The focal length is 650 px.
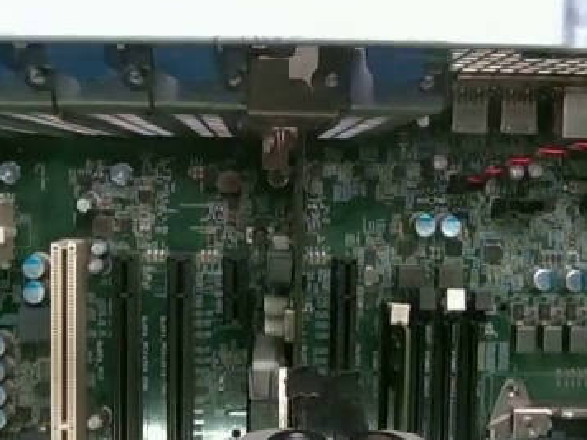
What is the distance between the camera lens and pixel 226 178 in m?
0.243

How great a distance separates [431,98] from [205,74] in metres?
0.048

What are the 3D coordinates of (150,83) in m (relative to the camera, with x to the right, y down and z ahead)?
(-0.030, -0.029, 0.134)

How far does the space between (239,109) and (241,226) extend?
111 millimetres

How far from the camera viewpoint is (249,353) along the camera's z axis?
0.248 metres

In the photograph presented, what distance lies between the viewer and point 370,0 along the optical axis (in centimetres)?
9.5

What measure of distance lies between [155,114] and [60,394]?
0.131 m

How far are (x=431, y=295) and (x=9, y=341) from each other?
6.14 inches

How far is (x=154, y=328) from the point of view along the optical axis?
0.245m

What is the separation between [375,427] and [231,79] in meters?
0.165

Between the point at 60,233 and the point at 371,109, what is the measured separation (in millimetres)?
149

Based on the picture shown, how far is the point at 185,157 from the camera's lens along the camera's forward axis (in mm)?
243

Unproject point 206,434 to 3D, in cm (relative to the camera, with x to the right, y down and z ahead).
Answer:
(-3.3, 8.1, 24.9)

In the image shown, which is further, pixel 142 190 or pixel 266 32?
pixel 142 190

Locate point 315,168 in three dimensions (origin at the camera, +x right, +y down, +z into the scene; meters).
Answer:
(0.008, -0.020, 0.246)

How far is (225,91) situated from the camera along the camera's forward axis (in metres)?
0.136

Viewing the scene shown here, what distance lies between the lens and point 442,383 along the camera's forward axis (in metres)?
0.251

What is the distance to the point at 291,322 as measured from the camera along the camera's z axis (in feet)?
0.792

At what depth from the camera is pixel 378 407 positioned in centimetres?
25.1

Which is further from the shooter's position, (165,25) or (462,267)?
(462,267)

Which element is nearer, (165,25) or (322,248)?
(165,25)
